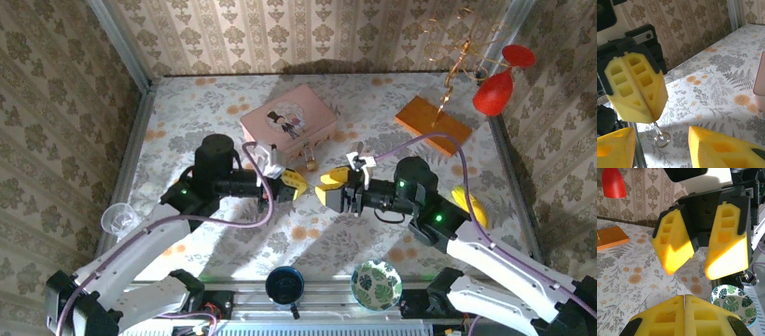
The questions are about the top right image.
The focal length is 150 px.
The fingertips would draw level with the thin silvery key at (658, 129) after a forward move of 10.7 in.
